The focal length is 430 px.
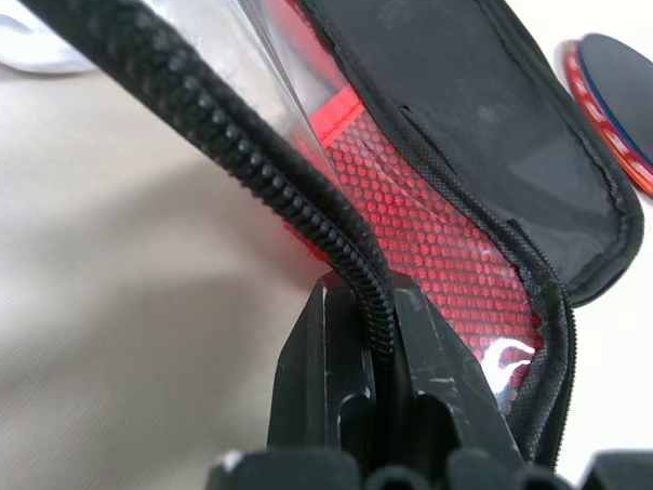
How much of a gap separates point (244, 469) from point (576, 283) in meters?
0.179

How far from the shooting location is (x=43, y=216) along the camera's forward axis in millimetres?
120

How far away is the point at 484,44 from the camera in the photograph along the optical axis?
9.25 inches

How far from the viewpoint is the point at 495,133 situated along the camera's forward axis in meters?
0.207

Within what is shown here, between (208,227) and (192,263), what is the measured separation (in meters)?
0.013

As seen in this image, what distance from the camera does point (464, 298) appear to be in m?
0.128

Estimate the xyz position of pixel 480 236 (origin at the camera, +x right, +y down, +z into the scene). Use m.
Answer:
(0.050, -0.003, 0.138)

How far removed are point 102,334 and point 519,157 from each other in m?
0.191

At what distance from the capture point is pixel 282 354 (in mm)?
67

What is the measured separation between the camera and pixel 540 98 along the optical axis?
23.3 centimetres

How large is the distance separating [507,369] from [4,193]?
0.151 m

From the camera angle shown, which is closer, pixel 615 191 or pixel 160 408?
pixel 160 408

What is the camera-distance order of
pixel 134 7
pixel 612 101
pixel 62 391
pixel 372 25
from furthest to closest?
pixel 612 101, pixel 372 25, pixel 62 391, pixel 134 7

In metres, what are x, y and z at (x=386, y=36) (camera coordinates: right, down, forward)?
(0.029, -0.100, 0.203)

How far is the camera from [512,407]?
0.117 meters

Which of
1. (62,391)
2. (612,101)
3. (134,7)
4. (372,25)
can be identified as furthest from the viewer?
(612,101)

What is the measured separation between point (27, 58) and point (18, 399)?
10.3 cm

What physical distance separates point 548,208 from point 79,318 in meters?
0.192

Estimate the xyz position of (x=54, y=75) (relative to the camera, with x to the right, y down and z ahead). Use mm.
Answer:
(-90, -56, 139)

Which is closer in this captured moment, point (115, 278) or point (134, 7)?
point (134, 7)

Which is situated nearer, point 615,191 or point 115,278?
point 115,278

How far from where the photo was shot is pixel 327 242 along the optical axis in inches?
2.23

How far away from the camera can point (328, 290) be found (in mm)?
75
